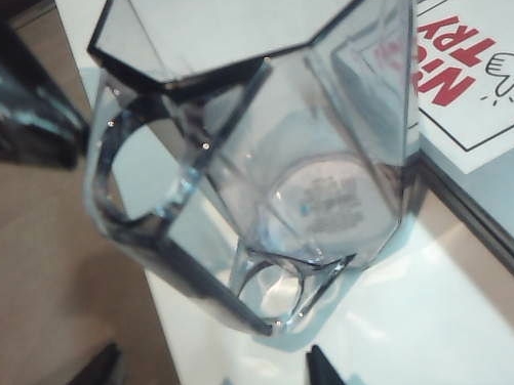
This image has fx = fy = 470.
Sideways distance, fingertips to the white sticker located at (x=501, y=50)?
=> Something like 99 mm to the right.
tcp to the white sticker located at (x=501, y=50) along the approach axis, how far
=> 120 mm.
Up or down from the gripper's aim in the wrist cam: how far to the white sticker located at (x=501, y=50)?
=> Roughly 30 mm up.
